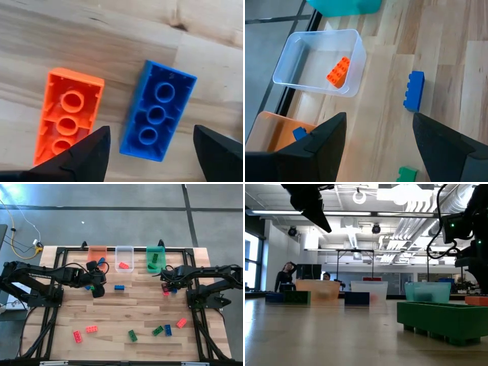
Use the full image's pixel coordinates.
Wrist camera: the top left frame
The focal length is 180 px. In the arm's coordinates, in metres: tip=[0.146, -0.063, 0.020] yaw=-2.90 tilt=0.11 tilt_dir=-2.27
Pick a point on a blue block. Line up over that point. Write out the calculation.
Blue block: at (157, 110)
Where the gripper would land: (150, 122)
Gap right in the image ≈ 0.005 m
Gap up in the image ≈ 0.007 m
Image right, in the arm's axes = (cos(yaw), sin(yaw)) = (cos(-2.90), sin(-2.90)) = (-0.971, -0.239)
Image up, in the arm's axes = (-sin(yaw), cos(yaw)) = (0.239, -0.971)
Move = gap right × image right + gap up × image up = 0.005 × (-0.971, -0.239) + 0.007 × (0.239, -0.971) = (-0.003, -0.008) m
New position = tip + move = (0.146, -0.063) + (-0.003, -0.008) = (0.143, -0.071) m
Distance to move = √((-0.003)² + (-0.008)²) = 0.009 m
Lined up before the move (within 0.02 m)? 0.009 < 0.02, so yes
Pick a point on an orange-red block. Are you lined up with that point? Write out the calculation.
Orange-red block: at (68, 120)
Where the gripper would land: (150, 122)
Gap right in the image ≈ -0.054 m
Gap up in the image ≈ 0.003 m
Image right, in the arm's axes = (cos(yaw), sin(yaw)) = (cos(-2.90), sin(-2.90)) = (-0.971, -0.239)
Image up, in the arm's axes = (-sin(yaw), cos(yaw)) = (0.239, -0.971)
Move = gap right × image right + gap up × image up = -0.054 × (-0.971, -0.239) + 0.003 × (0.239, -0.971) = (0.053, 0.010) m
New position = tip + move = (0.146, -0.063) + (0.053, 0.010) = (0.199, -0.053) m
Distance to move = √(0.053² + 0.010²) = 0.054 m
Lined up (within 0.02 m)? 0.054 ≥ 0.02, so no
